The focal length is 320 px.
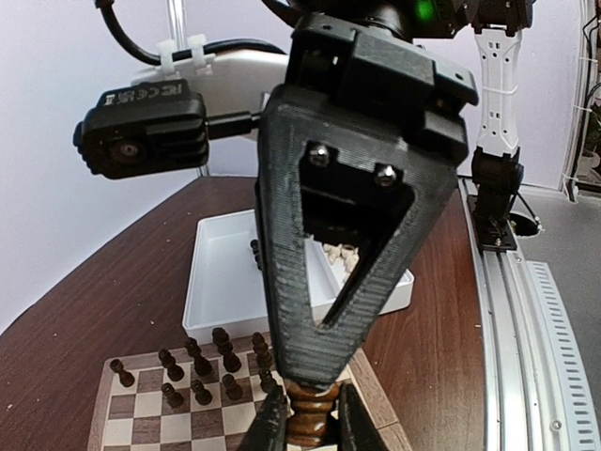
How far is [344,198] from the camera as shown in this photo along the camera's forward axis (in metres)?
0.105

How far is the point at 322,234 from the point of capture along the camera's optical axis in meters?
0.129

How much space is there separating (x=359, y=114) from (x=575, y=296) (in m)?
0.448

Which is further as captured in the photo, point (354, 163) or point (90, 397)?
point (90, 397)

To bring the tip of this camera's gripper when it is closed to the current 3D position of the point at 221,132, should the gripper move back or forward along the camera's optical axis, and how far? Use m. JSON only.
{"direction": "forward", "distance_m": 0.027}

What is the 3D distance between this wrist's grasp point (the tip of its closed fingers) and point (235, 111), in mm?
116

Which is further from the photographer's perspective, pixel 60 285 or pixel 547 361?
pixel 60 285

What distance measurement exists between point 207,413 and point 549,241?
57.7cm

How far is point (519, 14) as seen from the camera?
0.271 meters

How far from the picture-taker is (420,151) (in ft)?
0.312

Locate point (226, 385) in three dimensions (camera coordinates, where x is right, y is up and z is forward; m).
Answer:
(-0.073, -0.132, 0.251)

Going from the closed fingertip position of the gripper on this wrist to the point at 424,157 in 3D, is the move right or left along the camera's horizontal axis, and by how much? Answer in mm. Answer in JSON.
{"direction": "right", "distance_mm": 36}

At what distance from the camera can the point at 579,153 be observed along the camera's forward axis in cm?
54.0

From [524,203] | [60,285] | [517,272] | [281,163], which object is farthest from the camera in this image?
[524,203]

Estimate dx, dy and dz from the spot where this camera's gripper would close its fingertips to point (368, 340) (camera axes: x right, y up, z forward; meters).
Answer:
(0.065, -0.065, 0.245)

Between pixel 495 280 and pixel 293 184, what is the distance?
0.415m

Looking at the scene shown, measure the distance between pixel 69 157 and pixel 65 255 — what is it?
201mm

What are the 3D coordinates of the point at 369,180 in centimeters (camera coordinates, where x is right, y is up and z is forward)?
(1.8, 1.7, 9.5)

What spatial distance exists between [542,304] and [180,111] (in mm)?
448

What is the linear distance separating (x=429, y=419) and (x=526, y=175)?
26.07 inches

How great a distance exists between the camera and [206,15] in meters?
0.686

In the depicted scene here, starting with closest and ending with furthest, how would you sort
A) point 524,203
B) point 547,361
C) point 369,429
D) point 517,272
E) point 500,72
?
point 369,429
point 547,361
point 500,72
point 517,272
point 524,203

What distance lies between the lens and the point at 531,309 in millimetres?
332

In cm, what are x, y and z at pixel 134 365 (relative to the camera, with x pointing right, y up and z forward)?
(-19.4, -14.4, 29.4)

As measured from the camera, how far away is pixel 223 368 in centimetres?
29.1

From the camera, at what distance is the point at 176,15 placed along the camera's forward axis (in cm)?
68.6

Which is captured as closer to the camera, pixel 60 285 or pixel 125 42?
pixel 125 42
